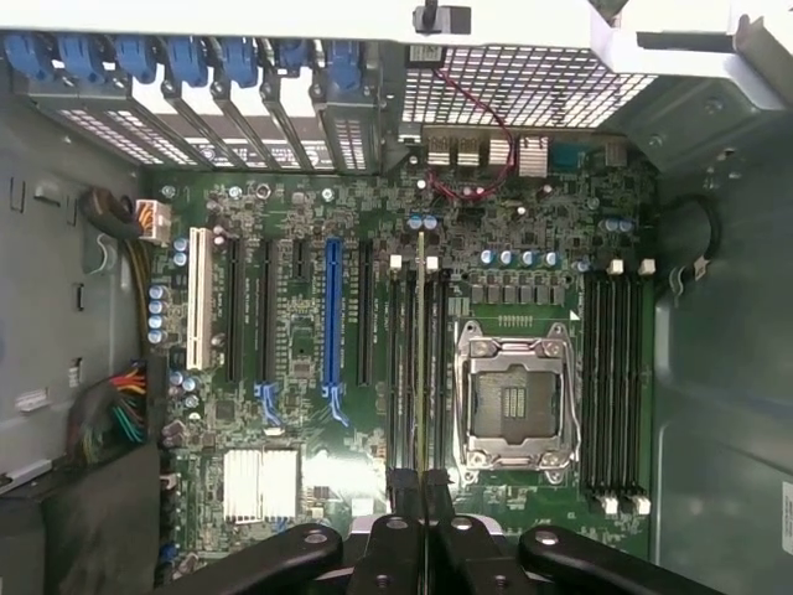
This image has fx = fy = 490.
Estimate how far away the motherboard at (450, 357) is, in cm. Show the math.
True span ≈ 30.5 cm
Endpoints: (171, 369), (650, 350)
Span in pixels = √((650 − 171)² + (369 − 350)²) = 479 px
Distance from the camera = focal length × true span ÷ span in pixels = 490 × 30.5 ÷ 479 = 31.2 cm
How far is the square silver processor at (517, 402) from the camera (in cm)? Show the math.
True span ≈ 8.3 cm
Endpoints: (517, 337), (517, 469)
Span in pixels = 469 − 337 = 132 px
Distance from the camera = focal length × true span ÷ span in pixels = 490 × 8.3 ÷ 132 = 30.8 cm
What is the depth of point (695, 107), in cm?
20.8
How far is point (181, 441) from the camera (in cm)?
30.5
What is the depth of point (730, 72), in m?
0.180
